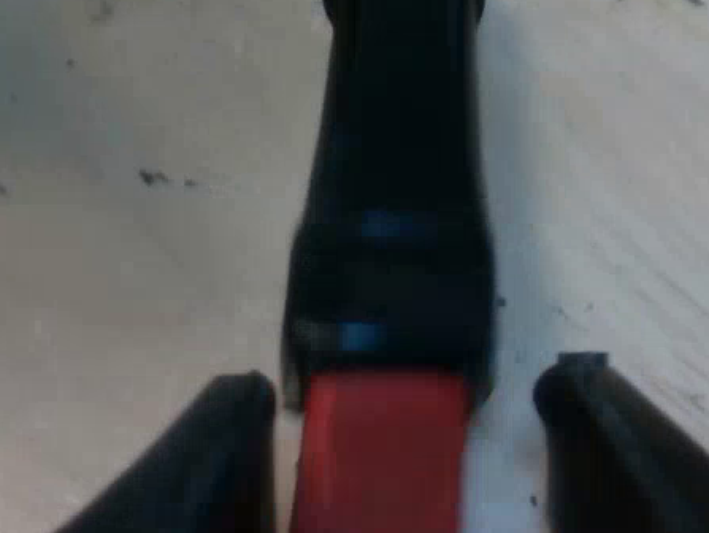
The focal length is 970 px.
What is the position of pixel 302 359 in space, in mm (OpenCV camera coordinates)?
(-6, 11, 111)

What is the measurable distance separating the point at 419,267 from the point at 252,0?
0.088m

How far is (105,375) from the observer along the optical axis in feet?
0.496

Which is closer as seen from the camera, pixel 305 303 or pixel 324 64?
pixel 305 303

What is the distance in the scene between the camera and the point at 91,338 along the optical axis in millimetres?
154

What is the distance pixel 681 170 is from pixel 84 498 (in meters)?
0.110

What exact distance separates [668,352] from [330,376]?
0.068 meters

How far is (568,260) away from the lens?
15.8 centimetres

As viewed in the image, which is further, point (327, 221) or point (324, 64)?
point (324, 64)

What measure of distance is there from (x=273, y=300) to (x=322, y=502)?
6.1cm

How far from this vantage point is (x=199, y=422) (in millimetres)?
106

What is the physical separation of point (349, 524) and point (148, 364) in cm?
6.3

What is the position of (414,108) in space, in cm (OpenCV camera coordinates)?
(0.8, -2.1, 12.6)

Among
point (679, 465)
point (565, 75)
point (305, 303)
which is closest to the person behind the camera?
point (679, 465)

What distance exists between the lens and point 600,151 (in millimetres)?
167

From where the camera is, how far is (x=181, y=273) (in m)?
0.158

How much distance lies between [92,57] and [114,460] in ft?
0.241

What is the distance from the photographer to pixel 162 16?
7.08 inches

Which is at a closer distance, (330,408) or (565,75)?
(330,408)

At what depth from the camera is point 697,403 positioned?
14.8 cm

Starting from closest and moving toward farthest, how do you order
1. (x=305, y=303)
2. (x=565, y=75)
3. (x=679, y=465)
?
1. (x=679, y=465)
2. (x=305, y=303)
3. (x=565, y=75)

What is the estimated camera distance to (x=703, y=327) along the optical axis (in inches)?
6.02

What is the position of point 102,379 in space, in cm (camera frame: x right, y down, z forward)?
(-3.8, 1.7, 15.1)
